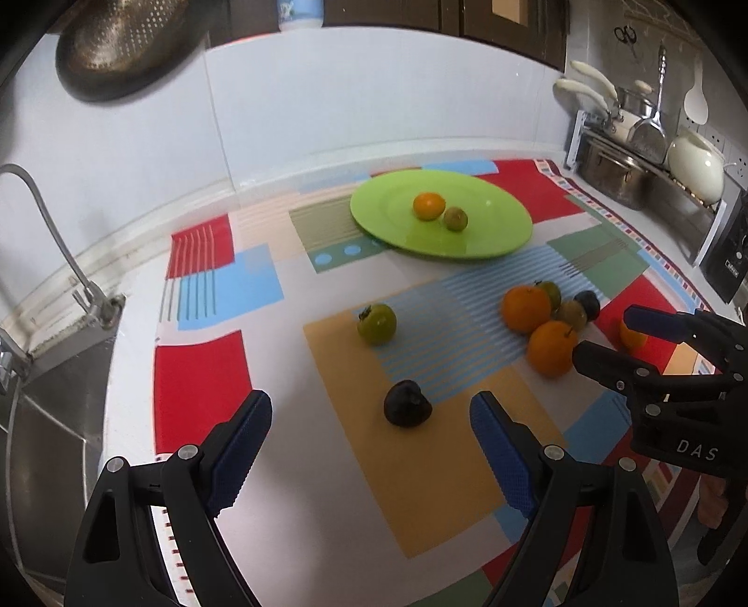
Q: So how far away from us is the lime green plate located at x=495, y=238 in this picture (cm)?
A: About 27.5 centimeters.
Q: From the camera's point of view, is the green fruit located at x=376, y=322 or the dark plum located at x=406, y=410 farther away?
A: The green fruit, by depth.
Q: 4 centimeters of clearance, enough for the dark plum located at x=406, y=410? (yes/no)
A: yes
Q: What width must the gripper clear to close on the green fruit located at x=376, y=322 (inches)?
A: That'd be about 1.1 inches.
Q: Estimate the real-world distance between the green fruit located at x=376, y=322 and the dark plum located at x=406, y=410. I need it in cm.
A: I'd say 6.4 centimeters.
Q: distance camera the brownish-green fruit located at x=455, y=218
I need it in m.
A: Around 0.278 meters.
